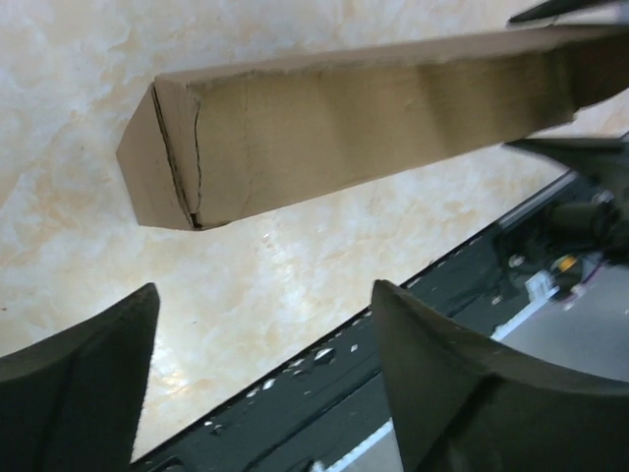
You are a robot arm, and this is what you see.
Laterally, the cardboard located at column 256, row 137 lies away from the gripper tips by 5 millimeters left.
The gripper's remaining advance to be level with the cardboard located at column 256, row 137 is 63 millimeters.
